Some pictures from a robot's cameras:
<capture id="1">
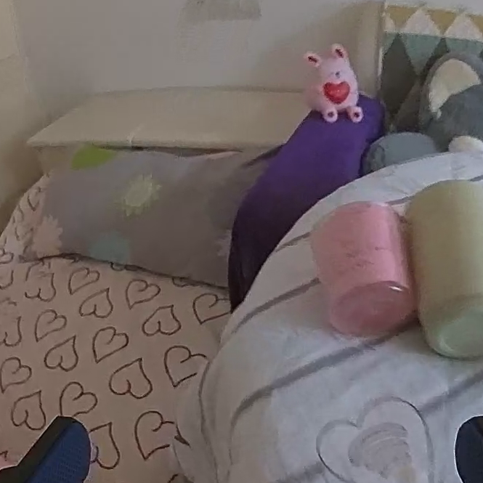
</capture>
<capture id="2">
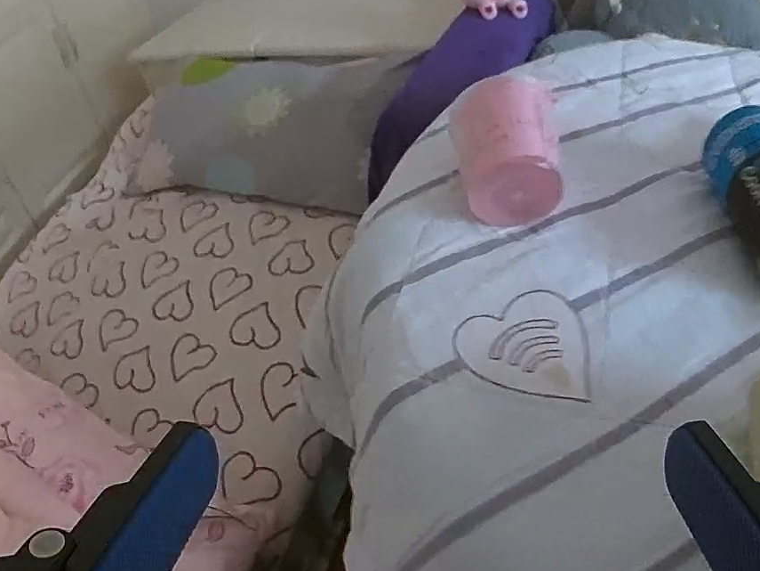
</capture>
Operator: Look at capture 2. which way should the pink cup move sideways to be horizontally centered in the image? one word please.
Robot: Left
